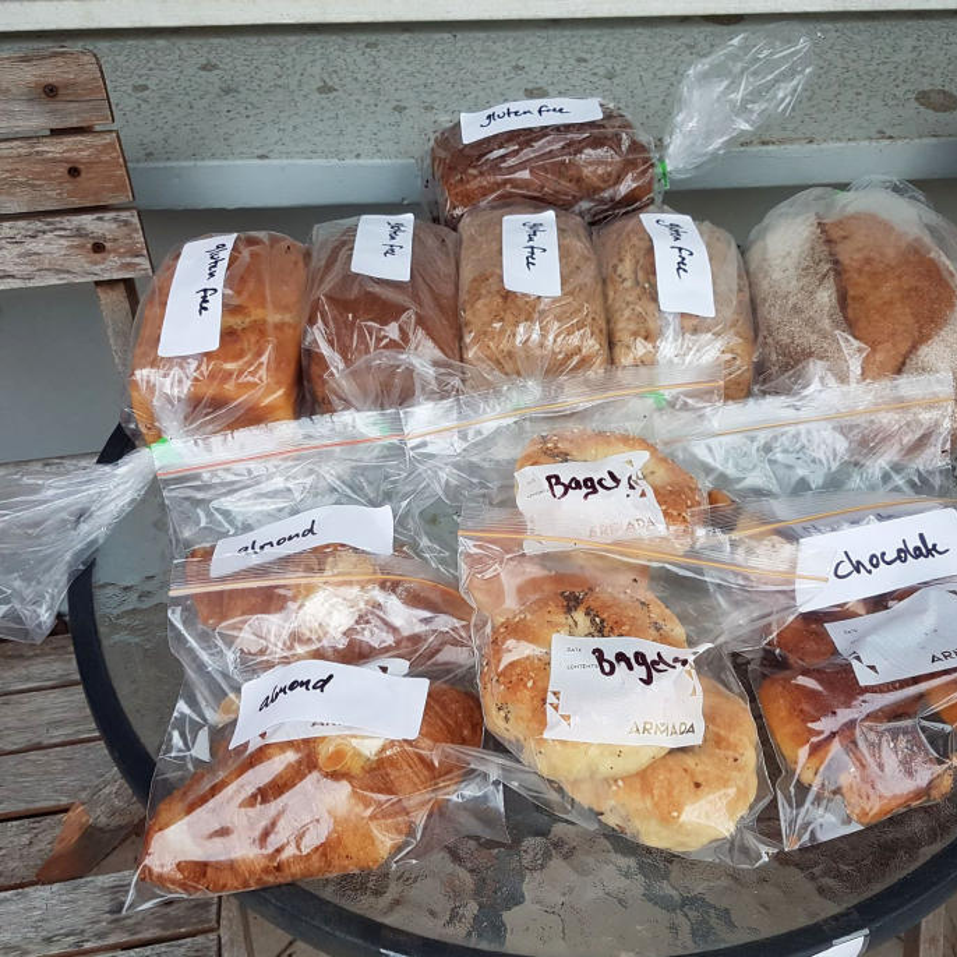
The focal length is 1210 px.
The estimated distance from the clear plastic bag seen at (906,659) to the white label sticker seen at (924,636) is 0.9 inches.
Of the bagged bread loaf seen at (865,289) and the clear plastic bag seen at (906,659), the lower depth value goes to the clear plastic bag.
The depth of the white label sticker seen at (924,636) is 29.1 inches.
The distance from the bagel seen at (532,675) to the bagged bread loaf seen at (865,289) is 16.1 inches.
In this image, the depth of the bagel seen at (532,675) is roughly 27.7 inches.
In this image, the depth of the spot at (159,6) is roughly 50.1 inches.
